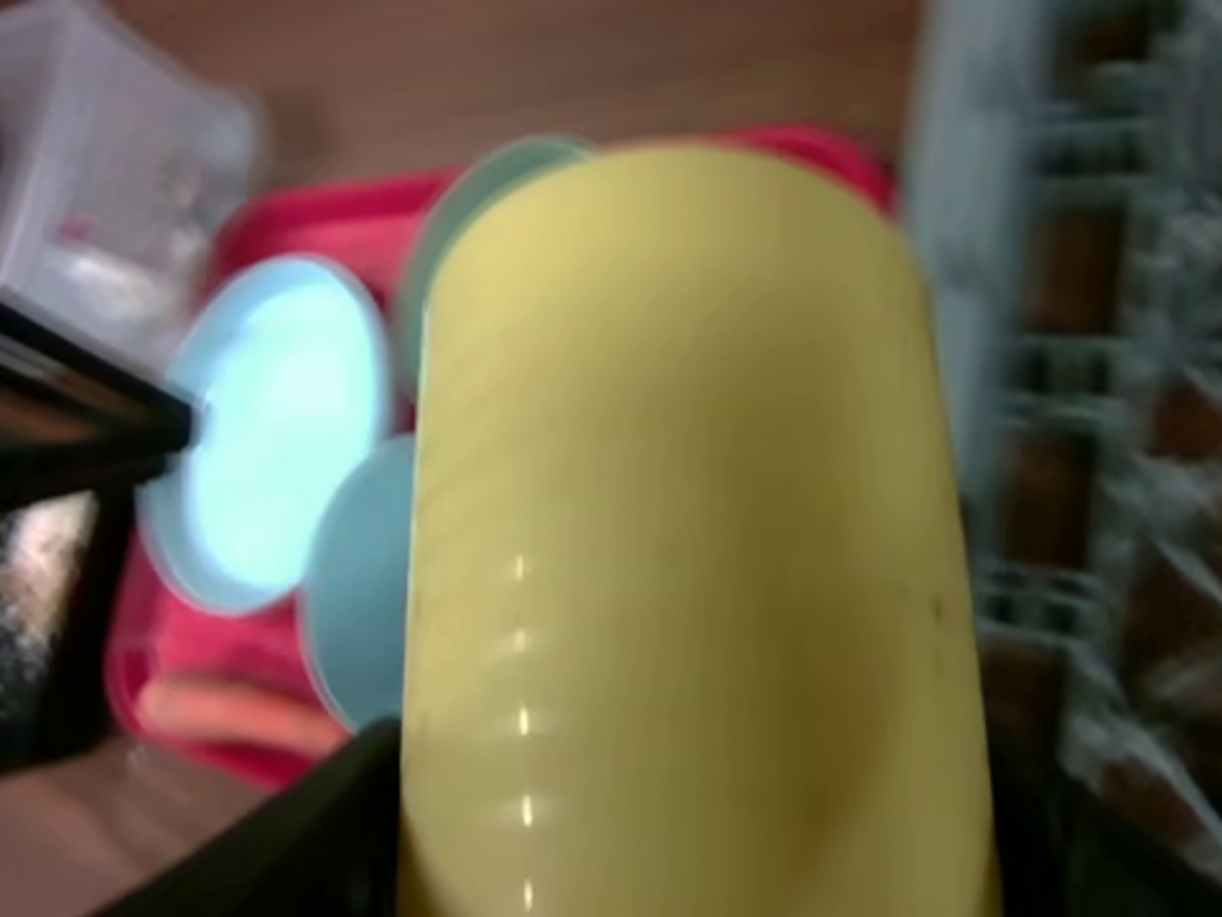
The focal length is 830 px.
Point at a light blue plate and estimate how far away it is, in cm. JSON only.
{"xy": [278, 370], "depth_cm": 44.9}
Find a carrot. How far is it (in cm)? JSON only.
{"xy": [199, 709], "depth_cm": 38.5}
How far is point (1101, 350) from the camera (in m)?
0.249
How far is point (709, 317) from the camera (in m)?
0.075
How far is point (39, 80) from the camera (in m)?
0.467
